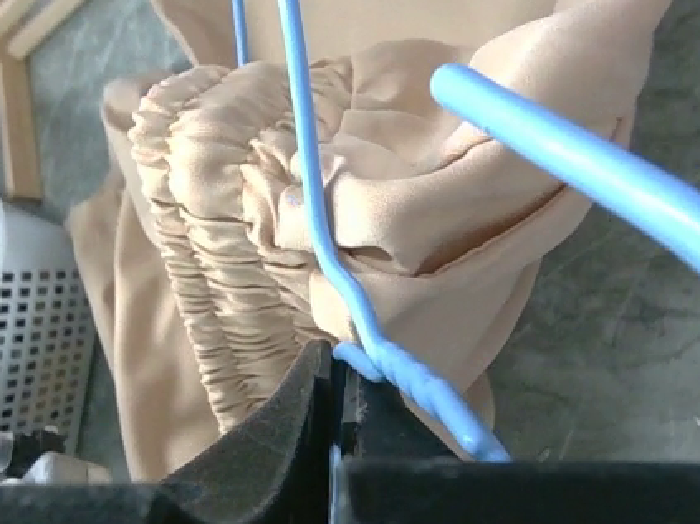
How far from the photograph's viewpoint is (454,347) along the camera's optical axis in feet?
0.61

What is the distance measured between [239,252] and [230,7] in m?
0.29

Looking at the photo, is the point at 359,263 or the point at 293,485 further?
the point at 359,263

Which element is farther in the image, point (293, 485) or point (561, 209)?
point (561, 209)

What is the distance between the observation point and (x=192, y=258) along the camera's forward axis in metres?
0.22

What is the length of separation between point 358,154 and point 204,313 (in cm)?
7.5

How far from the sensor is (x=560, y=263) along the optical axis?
0.32 metres

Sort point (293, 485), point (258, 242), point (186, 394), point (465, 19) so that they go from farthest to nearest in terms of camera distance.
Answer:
point (186, 394) → point (465, 19) → point (258, 242) → point (293, 485)

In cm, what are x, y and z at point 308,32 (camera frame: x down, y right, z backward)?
(-13.3, -2.4, -41.8)

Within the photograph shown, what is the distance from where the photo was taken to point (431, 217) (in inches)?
6.59

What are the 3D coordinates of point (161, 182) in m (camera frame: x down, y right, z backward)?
(-0.024, -0.057, -0.220)

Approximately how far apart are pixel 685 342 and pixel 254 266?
0.596 ft

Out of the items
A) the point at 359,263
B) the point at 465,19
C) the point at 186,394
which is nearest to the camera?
the point at 359,263

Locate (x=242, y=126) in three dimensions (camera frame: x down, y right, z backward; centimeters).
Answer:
(-3.8, -3.0, -20.4)

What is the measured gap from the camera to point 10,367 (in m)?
0.47

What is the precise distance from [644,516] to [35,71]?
687 millimetres

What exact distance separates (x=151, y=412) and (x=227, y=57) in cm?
21.9

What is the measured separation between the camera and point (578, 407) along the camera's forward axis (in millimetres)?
310

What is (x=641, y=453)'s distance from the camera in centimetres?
29.2

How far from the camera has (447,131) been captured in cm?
17.7

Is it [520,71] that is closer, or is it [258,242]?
[520,71]

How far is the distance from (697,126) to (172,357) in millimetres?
317

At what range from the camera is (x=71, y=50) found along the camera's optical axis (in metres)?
0.59
